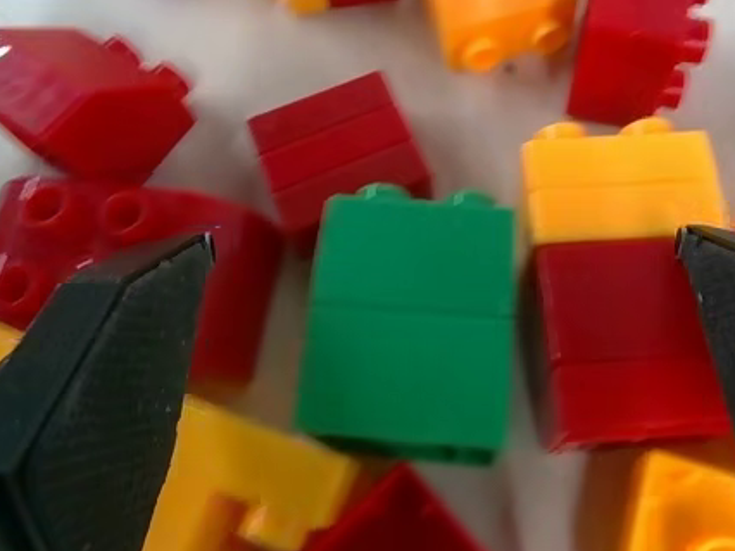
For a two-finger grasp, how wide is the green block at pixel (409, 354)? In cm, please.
3.1 centimetres

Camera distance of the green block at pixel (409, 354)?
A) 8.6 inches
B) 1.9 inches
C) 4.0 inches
C

